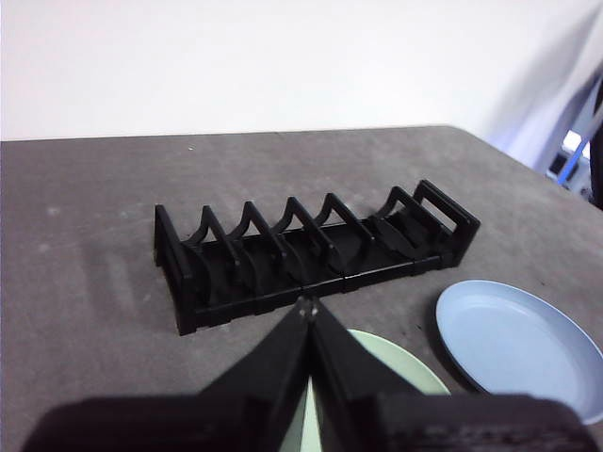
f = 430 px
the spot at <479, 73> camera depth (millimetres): 1092
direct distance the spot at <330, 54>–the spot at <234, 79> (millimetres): 203
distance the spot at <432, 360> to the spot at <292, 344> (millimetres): 411
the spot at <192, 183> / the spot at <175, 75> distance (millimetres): 199
